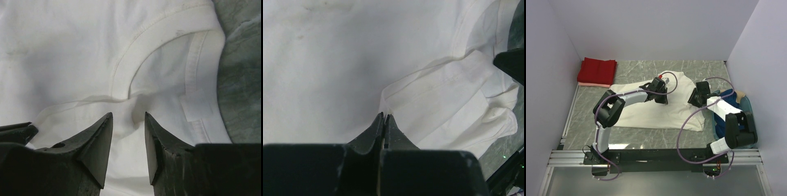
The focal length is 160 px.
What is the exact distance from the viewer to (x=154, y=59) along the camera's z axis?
0.546 ft

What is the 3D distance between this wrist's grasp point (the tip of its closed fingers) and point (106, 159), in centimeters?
4.4

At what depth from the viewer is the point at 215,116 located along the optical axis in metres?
0.166

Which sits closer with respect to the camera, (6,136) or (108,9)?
(108,9)

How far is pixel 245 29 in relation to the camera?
13.5cm

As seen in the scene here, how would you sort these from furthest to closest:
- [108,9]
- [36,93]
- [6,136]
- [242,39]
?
[36,93] → [6,136] → [108,9] → [242,39]

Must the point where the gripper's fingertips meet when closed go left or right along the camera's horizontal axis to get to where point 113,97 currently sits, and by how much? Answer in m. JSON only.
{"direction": "left", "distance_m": 0.020}

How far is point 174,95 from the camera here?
17.2 cm

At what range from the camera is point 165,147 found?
7.1 centimetres

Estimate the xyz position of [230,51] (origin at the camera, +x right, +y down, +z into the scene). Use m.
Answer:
(0.087, -0.042, 0.144)

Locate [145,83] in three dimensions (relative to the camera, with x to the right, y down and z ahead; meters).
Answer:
(0.013, -0.015, 0.178)

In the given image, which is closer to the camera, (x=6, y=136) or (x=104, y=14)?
(x=104, y=14)

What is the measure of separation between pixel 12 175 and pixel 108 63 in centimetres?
16.0

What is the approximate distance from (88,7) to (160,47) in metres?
0.089

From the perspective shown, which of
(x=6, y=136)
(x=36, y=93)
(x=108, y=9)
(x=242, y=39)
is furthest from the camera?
(x=36, y=93)

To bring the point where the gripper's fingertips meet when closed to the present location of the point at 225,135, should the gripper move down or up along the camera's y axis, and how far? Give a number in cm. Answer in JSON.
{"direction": "down", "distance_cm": 2.3}

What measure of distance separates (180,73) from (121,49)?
68mm

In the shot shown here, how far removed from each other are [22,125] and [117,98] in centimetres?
13.2

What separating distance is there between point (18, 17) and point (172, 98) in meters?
0.216

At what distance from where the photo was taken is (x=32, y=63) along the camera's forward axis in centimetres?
21.8

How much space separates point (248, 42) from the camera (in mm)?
138

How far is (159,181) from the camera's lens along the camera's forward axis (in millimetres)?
65

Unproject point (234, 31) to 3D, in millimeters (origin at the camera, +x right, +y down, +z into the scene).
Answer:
(88, -57, 138)

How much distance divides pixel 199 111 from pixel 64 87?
17.1 cm

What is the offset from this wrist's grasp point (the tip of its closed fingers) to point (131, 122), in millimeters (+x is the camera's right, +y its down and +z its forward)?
(2, 13, 50)

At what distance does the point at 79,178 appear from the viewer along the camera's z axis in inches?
2.54

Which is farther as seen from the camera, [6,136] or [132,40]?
[6,136]
